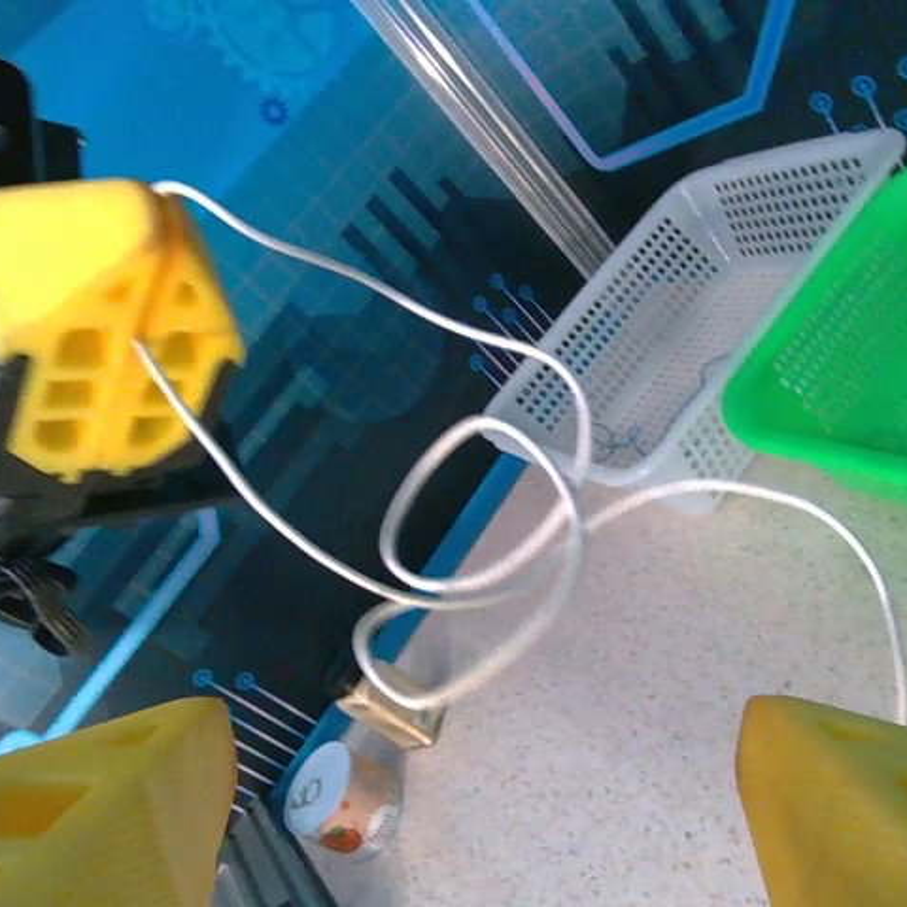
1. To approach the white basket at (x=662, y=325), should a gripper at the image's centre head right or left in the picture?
right
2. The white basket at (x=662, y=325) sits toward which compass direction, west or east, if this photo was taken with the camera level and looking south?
west
